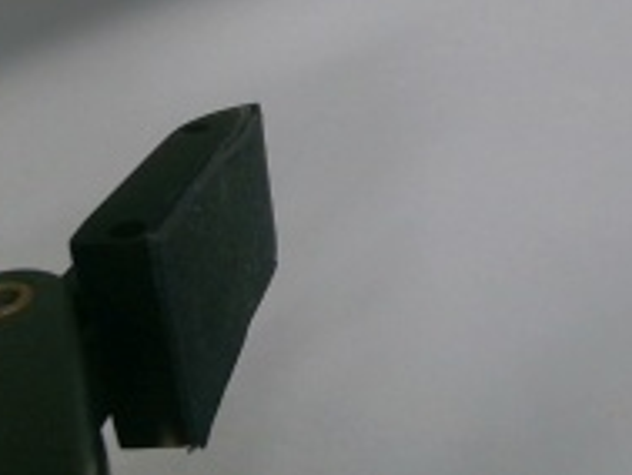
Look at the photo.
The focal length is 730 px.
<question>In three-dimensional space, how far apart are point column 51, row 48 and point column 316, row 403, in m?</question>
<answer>0.103</answer>
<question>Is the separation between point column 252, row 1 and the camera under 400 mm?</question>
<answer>yes</answer>
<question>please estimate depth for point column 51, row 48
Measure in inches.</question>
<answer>7.1</answer>
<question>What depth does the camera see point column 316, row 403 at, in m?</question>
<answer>0.169</answer>
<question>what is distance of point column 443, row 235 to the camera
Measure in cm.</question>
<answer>18.5</answer>
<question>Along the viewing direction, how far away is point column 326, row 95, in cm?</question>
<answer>19.1</answer>
